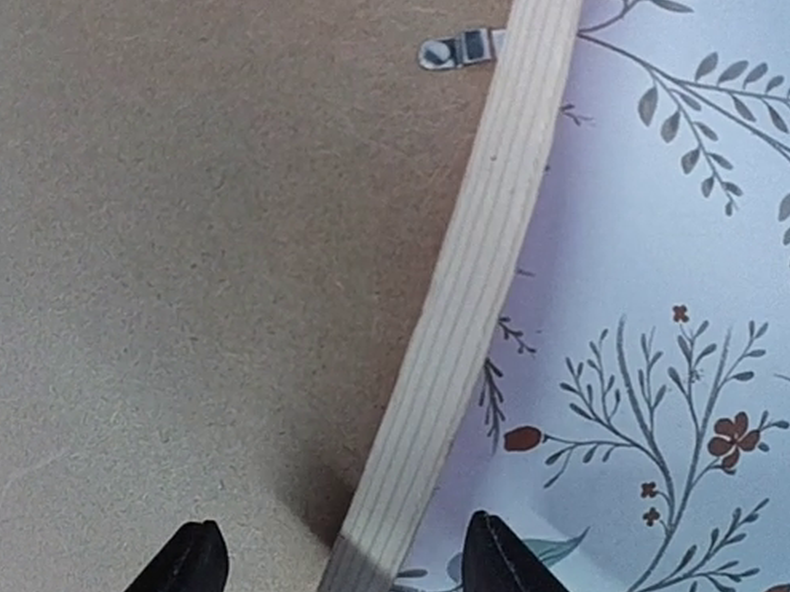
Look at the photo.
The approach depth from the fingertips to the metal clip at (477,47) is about 67 millimetres.
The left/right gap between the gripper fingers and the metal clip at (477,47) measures 33 millimetres right.
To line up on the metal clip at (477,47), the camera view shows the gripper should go up.
